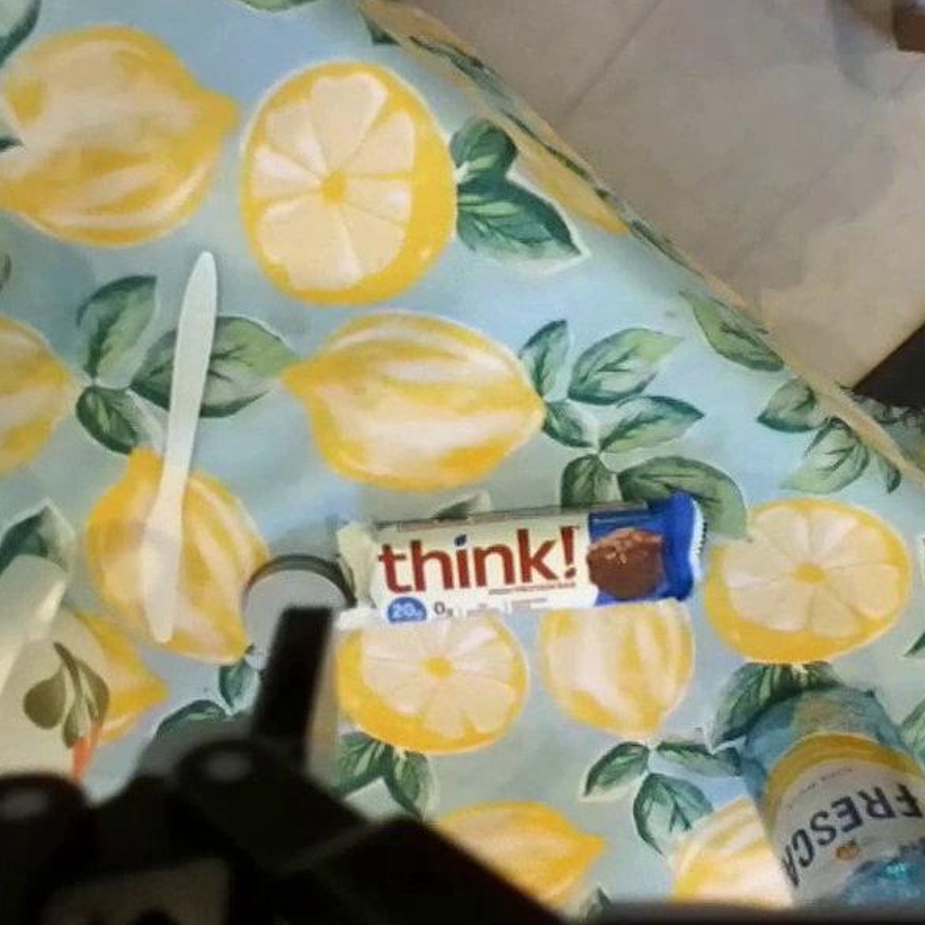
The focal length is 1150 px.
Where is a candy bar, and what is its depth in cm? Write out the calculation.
Position in the image: (571, 557)
Opposite edges: (353, 577), (702, 543)
Span in pixels = √((702 − 353)² + (577 − 543)²) = 351 px
Real span ≈ 13.1 cm
Distance = focal length × real span / span in pixels = 1150 × 13.1 / 351 = 42.9 cm
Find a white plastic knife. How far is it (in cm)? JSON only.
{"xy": [201, 290], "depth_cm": 40.1}
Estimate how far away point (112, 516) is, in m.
0.44
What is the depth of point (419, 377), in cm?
41.4
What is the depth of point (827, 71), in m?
1.11
